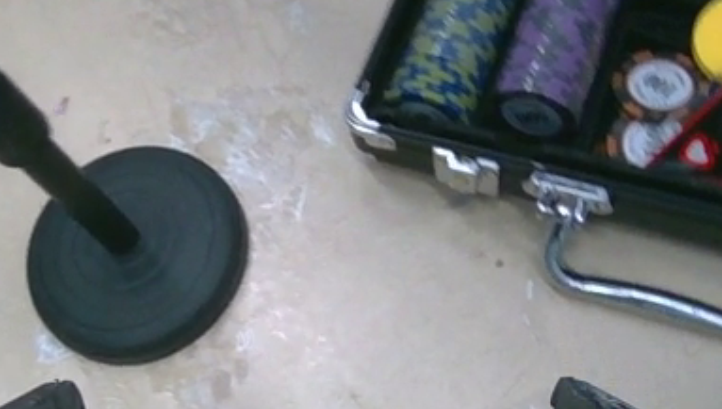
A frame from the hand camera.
Query: Tell me the distance from the viewpoint to the spot at column 568, row 81. Use a full sentence.
Result: The camera's distance to the spot at column 568, row 81 comes out to 349 mm.
Query: Between the spot at column 285, row 359 and the spot at column 279, row 98, which is at greater depth? Use a full sentence.
Result: Of the spot at column 285, row 359 and the spot at column 279, row 98, the one farther from the camera is the spot at column 279, row 98.
Query: Estimate the camera's range to the spot at column 457, row 61. Use a full sentence.
Result: The spot at column 457, row 61 is at a depth of 360 mm.
Query: Distance from the spot at column 393, row 408 to the spot at column 457, row 61? Use a full sentence.
Result: Measured in 3D, the distance from the spot at column 457, row 61 to the spot at column 393, row 408 is 150 mm.
Query: How far into the scene is the spot at column 391, row 266, counting from the camera? Use a full sentence.
Result: The spot at column 391, row 266 is at a depth of 371 mm.
Query: Check: the spot at column 163, row 272 nearer than 200 mm to camera? True or false?
Result: False
Query: In this picture, how far from the camera is the spot at column 393, row 408? Use a full sentence.
Result: Relative to the camera, the spot at column 393, row 408 sits at a depth of 342 mm.
